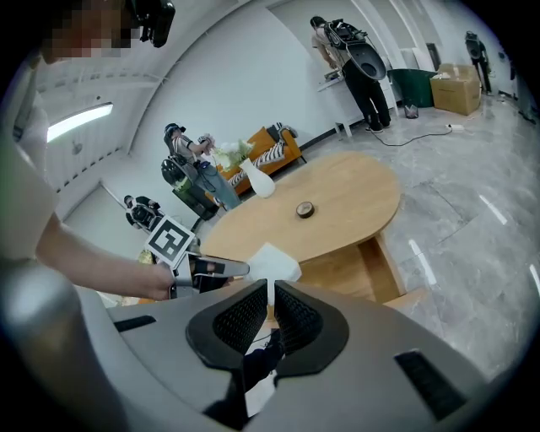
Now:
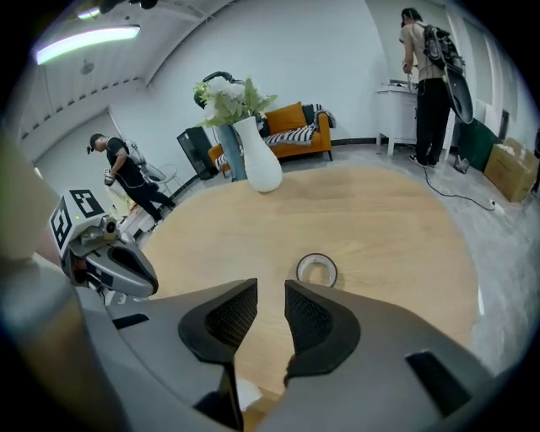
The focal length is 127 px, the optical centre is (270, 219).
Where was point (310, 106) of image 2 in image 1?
[273, 127]
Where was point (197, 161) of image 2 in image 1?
[196, 206]
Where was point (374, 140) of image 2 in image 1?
[333, 130]
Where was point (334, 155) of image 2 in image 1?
[306, 157]
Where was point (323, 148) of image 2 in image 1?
[296, 156]
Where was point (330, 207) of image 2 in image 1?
[304, 186]
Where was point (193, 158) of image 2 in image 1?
[191, 204]
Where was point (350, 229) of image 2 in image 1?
[315, 190]
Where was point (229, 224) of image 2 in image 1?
[256, 219]
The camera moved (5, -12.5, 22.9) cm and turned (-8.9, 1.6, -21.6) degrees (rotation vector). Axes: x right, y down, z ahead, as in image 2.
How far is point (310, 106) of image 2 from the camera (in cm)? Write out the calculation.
In image 1: (273, 127)
Lens distortion: too large to triangulate
Depth ≈ 134.8 cm
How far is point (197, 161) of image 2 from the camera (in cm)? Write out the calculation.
In image 1: (196, 206)
Lens distortion: too large to triangulate
Depth ≈ 224.6 cm
